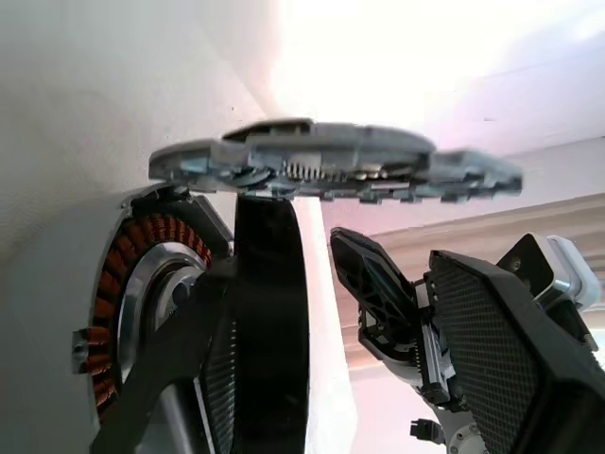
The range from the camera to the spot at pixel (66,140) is 11.4 cm.
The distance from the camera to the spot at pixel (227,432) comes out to 7.7 cm.
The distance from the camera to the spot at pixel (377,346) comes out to 21.8 cm.
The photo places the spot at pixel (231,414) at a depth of 8.1 cm.
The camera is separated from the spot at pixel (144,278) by 9.4 cm.
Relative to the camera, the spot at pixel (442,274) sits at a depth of 9.9 cm.
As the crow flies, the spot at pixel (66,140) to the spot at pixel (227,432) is 9.9 cm.
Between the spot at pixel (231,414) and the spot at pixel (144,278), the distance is 4.0 cm.
